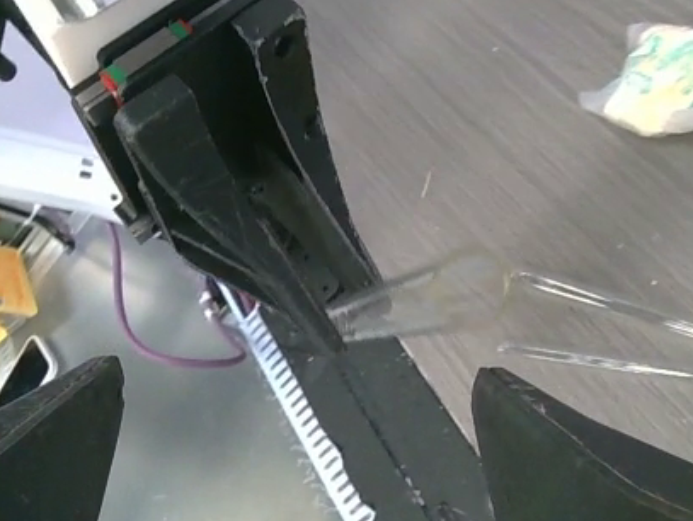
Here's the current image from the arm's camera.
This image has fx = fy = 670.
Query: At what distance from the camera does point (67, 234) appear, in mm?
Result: ~861 mm
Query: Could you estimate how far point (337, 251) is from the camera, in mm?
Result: ~245 mm
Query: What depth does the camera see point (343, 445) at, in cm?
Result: ~56.0 cm
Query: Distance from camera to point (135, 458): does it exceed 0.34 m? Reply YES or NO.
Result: YES
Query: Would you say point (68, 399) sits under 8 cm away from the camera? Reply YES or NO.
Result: NO
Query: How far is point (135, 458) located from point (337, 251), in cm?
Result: ~55.1 cm
